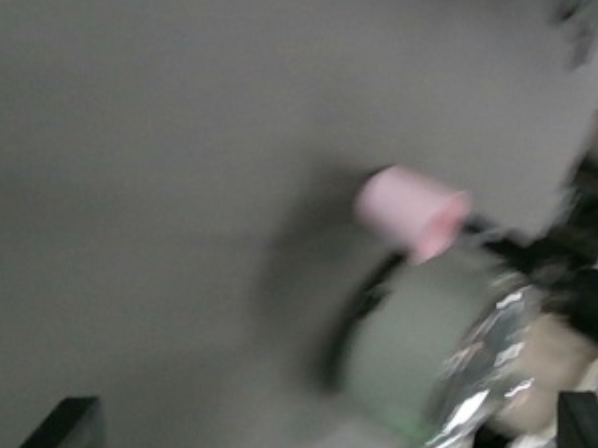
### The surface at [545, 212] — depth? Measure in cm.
137.0 centimetres

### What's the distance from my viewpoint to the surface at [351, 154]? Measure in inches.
28.9 inches

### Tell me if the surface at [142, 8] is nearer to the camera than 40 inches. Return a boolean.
true

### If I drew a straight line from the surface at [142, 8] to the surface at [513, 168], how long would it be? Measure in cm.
77.4 centimetres

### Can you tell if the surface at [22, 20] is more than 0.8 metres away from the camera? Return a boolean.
false

